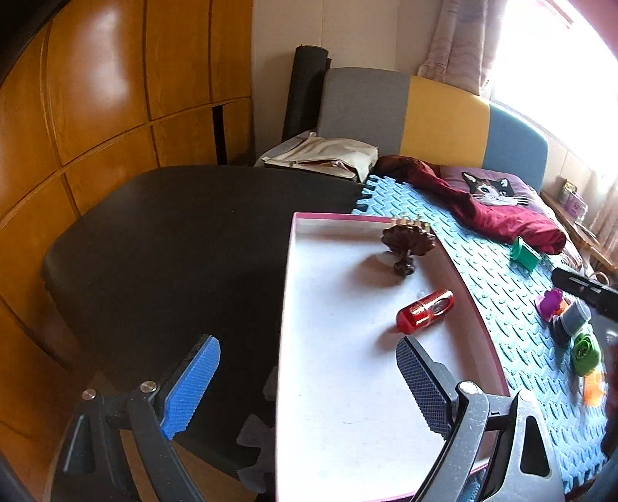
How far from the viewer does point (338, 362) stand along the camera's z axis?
0.188 meters

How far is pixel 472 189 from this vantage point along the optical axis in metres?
0.651

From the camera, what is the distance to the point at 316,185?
468mm

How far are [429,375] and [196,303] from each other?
0.237 metres

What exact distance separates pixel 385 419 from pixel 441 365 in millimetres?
104

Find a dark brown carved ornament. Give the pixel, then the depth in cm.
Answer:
(407, 241), 25.2 cm

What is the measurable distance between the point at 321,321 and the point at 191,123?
1.046m

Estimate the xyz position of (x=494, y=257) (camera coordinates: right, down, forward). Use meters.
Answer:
(0.316, -0.021, 0.307)

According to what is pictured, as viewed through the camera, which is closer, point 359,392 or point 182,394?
point 182,394

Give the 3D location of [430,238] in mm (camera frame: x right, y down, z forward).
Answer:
(140, -36, 244)

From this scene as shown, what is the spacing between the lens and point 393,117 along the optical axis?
0.800 m

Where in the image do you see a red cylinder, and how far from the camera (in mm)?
(425, 311), 199 mm

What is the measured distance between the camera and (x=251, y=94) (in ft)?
3.642

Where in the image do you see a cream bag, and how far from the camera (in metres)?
(328,158), 0.586 metres

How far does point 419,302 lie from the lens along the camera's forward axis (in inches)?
8.16

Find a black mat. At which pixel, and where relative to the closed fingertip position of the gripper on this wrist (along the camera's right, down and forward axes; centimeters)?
(174, 251), offset (-19.5, -6.2, 17.9)

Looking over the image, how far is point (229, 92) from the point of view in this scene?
934 mm

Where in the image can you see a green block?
(523, 253)

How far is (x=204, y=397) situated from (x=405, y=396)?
0.166 meters

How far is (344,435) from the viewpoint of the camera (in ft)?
0.468

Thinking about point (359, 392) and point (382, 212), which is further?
point (382, 212)

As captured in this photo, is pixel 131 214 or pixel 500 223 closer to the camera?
pixel 500 223
